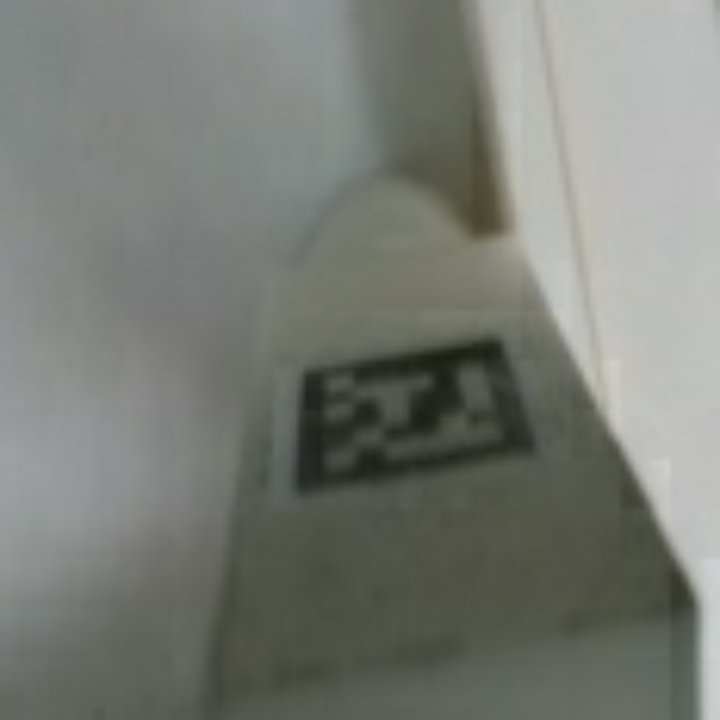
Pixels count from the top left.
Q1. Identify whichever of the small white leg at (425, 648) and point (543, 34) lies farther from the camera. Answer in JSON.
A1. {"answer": "point (543, 34)"}

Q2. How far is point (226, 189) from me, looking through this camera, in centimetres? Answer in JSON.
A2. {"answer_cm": 14}

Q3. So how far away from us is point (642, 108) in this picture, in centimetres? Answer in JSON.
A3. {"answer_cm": 11}

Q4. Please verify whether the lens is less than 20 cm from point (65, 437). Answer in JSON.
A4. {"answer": true}

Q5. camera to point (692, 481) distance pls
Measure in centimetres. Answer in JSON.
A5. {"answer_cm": 12}

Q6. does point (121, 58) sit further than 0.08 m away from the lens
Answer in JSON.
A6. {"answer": true}

